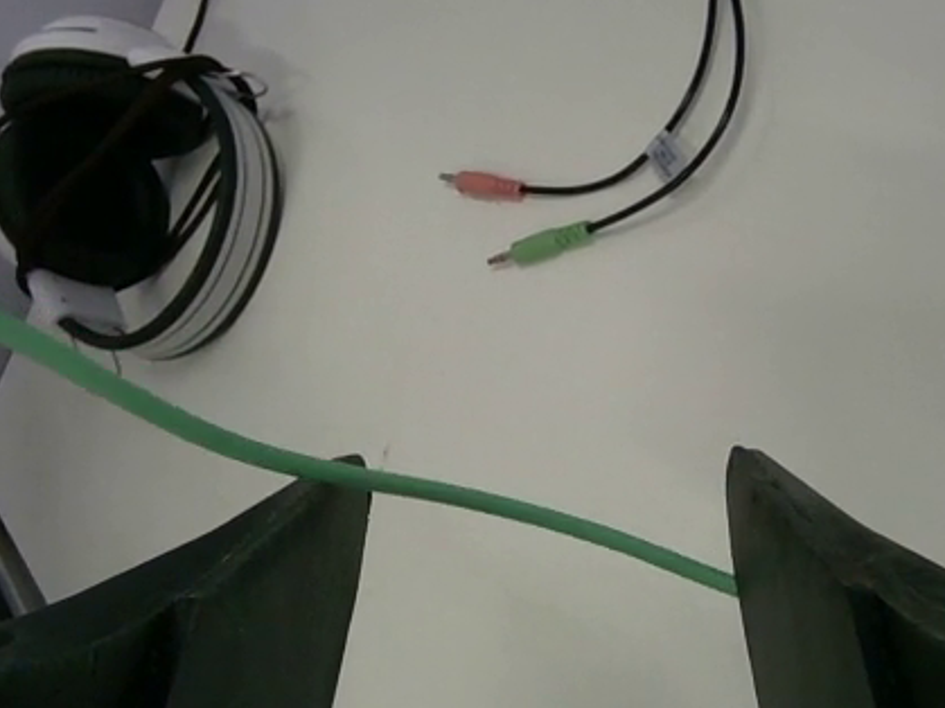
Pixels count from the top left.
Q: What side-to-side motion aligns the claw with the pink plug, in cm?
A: left 3.4 centimeters
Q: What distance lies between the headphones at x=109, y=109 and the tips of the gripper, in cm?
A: 42.5 centimeters
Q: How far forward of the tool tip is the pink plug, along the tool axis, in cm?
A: 19.4 centimeters
